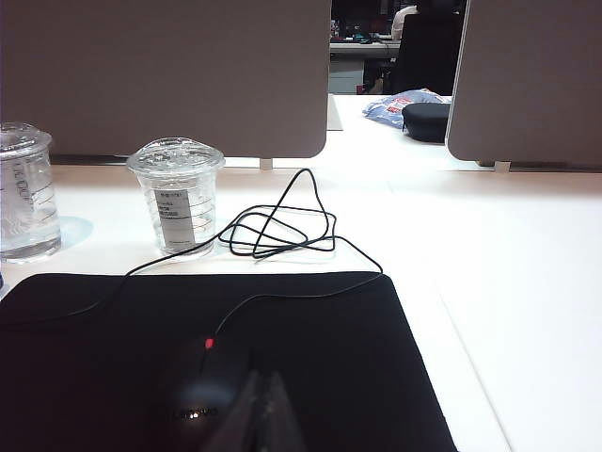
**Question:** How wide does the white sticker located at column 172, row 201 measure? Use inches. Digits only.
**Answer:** 1.2

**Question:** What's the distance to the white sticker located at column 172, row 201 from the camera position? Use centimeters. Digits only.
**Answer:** 42.7

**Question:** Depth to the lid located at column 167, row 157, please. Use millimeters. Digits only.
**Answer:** 438

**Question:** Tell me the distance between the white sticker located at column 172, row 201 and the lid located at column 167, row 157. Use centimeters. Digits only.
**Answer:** 4.8

